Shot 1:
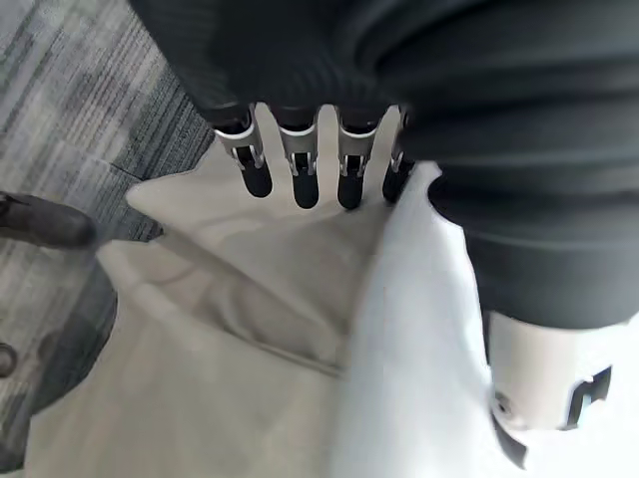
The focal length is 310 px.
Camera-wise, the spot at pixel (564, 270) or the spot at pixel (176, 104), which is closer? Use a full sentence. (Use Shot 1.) Of the spot at pixel (564, 270) and the spot at pixel (176, 104), the shallower in depth is the spot at pixel (564, 270).
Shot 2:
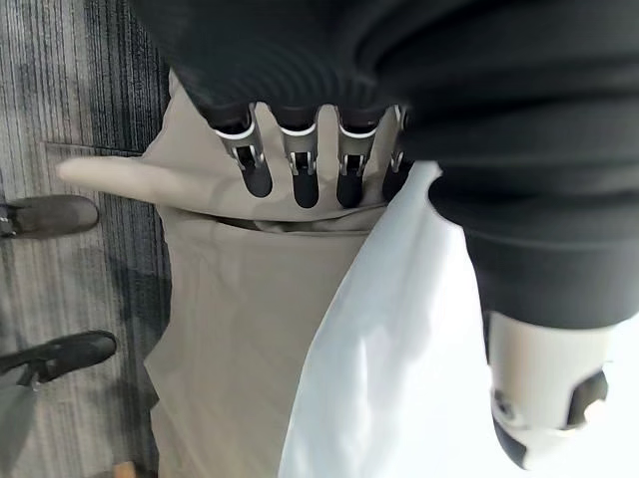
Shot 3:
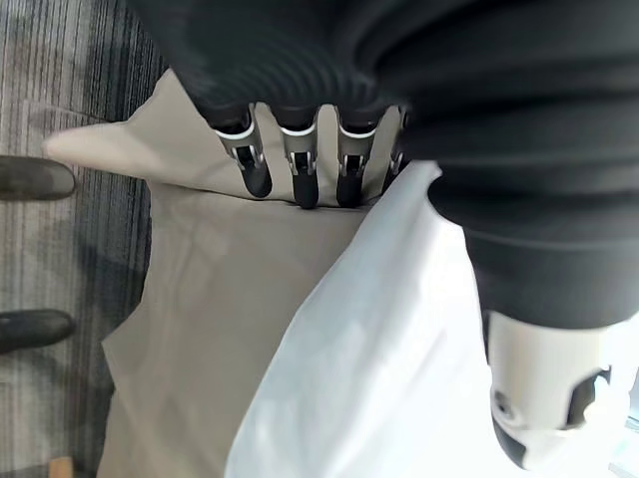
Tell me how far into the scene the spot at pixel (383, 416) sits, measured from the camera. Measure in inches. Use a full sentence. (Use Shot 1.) In camera coordinates, the spot at pixel (383, 416) has a depth of 4.8 inches.
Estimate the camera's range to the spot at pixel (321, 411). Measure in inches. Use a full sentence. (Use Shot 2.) The estimated depth of the spot at pixel (321, 411) from the camera is 5.6 inches.
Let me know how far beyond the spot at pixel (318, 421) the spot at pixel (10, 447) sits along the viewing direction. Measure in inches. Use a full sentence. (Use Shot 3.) With the spot at pixel (318, 421) set to zero depth, the spot at pixel (10, 447) sits at 15.9 inches.
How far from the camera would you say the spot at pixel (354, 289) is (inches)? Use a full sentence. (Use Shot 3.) Relative to the camera, the spot at pixel (354, 289) sits at a depth of 5.2 inches.
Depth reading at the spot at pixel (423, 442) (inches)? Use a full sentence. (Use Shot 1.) Looking through the camera, the spot at pixel (423, 442) is about 4.5 inches away.
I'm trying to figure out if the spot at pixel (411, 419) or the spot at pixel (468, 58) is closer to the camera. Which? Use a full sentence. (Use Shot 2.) In the comparison between the spot at pixel (411, 419) and the spot at pixel (468, 58), the closer to the camera is the spot at pixel (468, 58).
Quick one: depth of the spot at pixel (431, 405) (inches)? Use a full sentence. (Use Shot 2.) The spot at pixel (431, 405) is at a depth of 5.3 inches.
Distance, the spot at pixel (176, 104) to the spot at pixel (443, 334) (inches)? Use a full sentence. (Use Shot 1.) A straight line from the spot at pixel (176, 104) to the spot at pixel (443, 334) would be 24.5 inches long.
